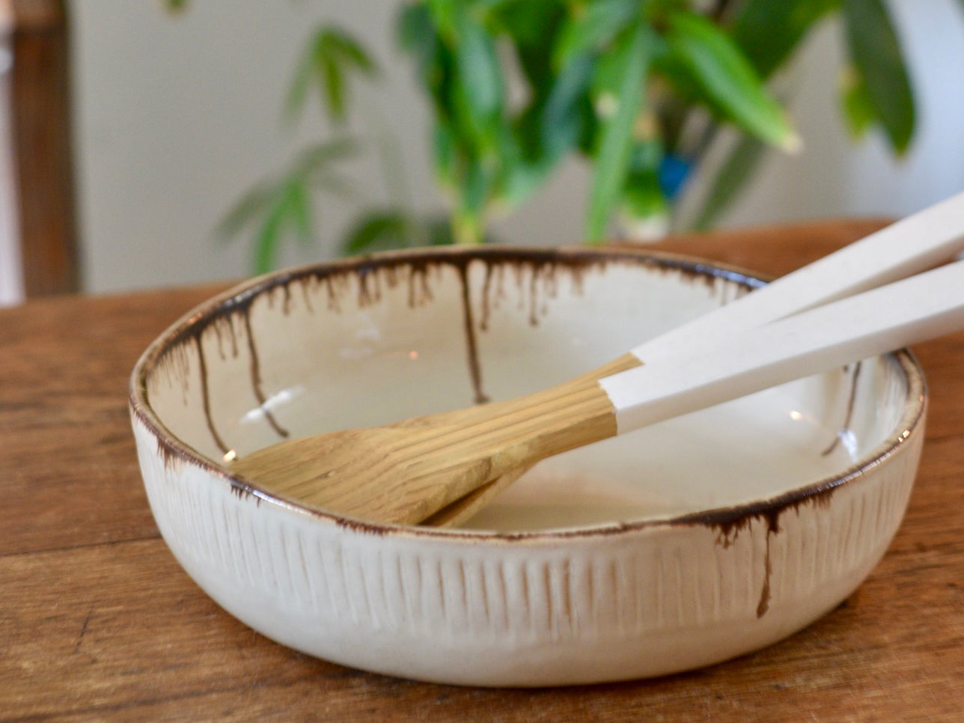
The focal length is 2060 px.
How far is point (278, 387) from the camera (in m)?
0.751
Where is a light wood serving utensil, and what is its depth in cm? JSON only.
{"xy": [629, 396], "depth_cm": 65.6}
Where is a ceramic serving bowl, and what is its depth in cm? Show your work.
Pixel: (570, 519)
Opposite edges: (136, 432), (901, 513)
Size in the image = √((901 − 136)² + (513 − 432)²) = 769 px
Actual size ≈ 24.2 cm
Depth = focal length × actual size / size in the image = 2060 × 24.2 / 769 = 64.8 cm
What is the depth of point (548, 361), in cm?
78.4
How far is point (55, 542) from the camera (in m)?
0.696
